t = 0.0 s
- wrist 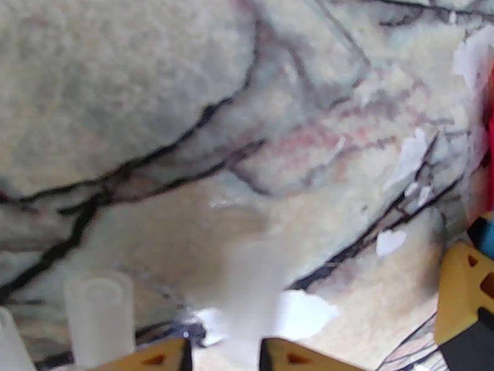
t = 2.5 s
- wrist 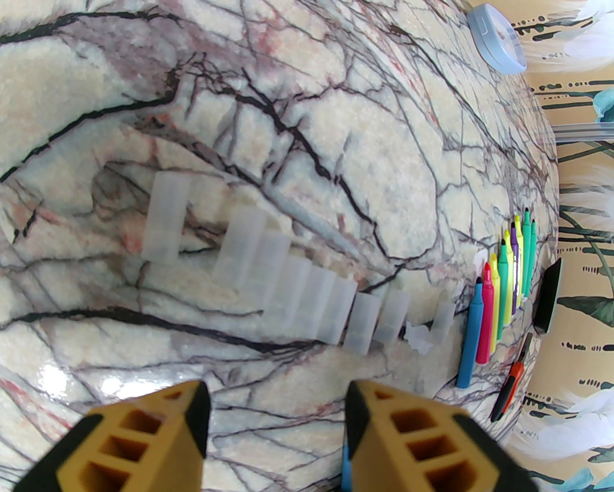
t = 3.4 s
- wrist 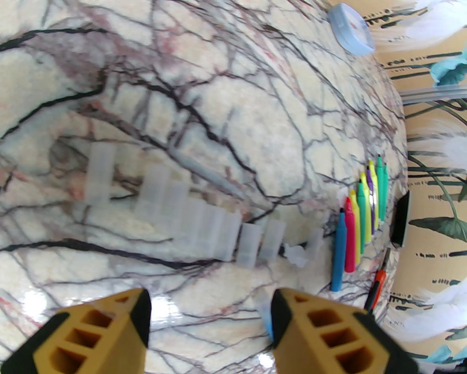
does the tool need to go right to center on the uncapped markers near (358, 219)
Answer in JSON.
{"value": true}
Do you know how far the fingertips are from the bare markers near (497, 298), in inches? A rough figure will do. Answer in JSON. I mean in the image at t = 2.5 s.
{"value_in": 12}
